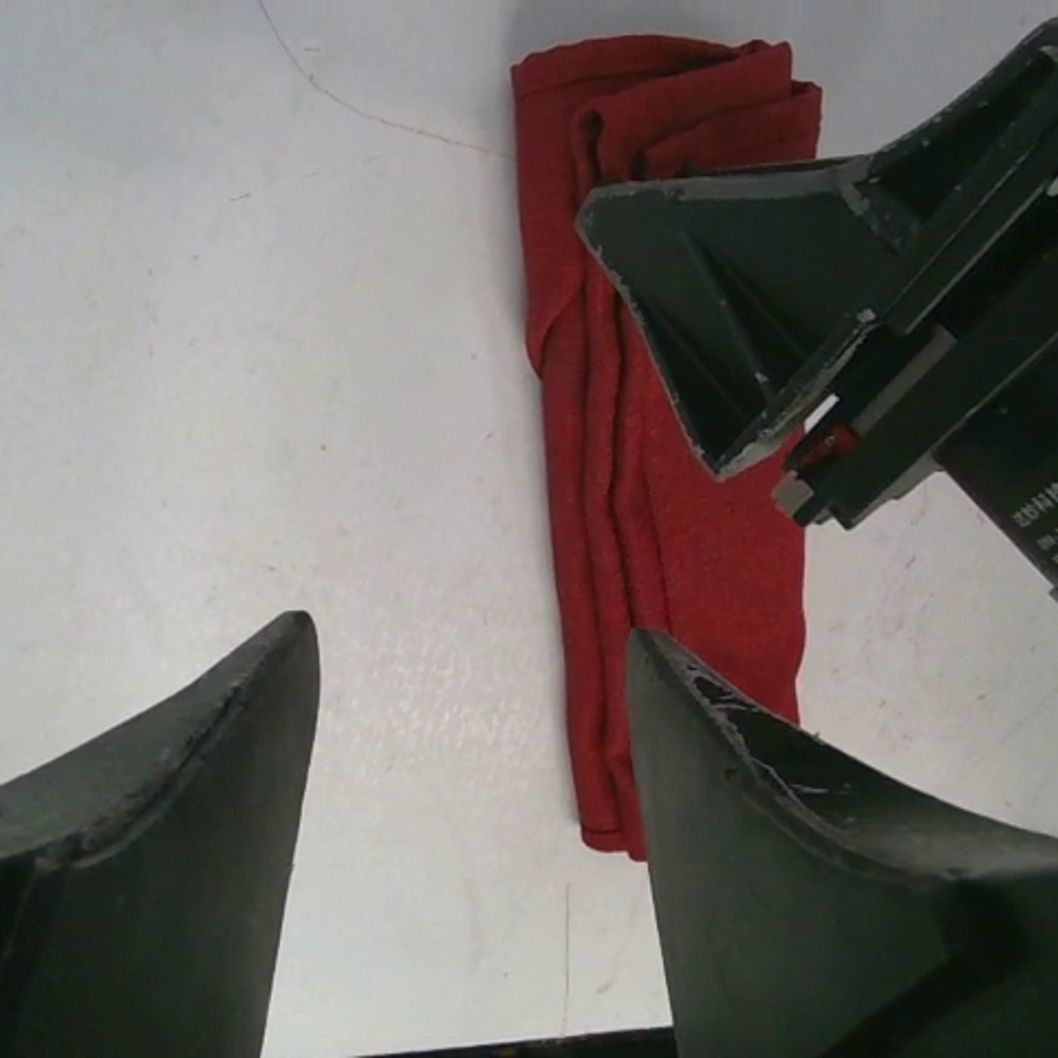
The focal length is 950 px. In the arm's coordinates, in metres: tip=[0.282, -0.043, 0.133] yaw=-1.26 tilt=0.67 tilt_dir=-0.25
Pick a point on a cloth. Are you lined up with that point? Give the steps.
Cloth: at (644, 109)
Spot straight below the gripper: (289, 464)
Offset right in the picture ≈ 0.094 m
Offset up in the picture ≈ 0.091 m
Picture right, in the arm's axes = (cos(yaw), sin(yaw)) = (cos(-1.26), sin(-1.26)) = (0.306, -0.952)
Picture up, in the arm's axes = (-sin(yaw), cos(yaw)) = (0.952, 0.306)
Move = offset right × picture right + offset up × picture up = 0.094 × (0.306, -0.952) + 0.091 × (0.952, 0.306) = (0.115, -0.062) m
Target = tip + move = (0.282, -0.043) + (0.115, -0.062) = (0.397, -0.105) m
Distance to move = √(0.115² + (-0.062)²) = 0.131 m
Lined up (within 0.02 m)? 0.131 ≥ 0.02, so no
